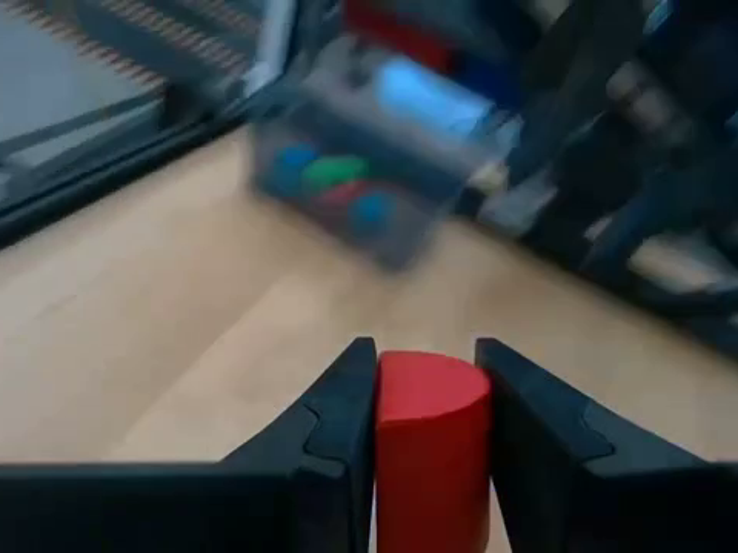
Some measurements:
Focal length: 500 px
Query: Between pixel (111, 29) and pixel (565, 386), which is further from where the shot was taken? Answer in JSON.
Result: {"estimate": "pixel (111, 29)"}
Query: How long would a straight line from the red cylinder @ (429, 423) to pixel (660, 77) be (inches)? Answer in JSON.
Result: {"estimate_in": 8}
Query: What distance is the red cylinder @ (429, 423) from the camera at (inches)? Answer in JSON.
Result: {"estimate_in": 3}
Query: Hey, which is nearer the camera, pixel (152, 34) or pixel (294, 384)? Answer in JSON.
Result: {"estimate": "pixel (294, 384)"}
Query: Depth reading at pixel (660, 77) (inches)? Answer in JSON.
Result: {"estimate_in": 8}
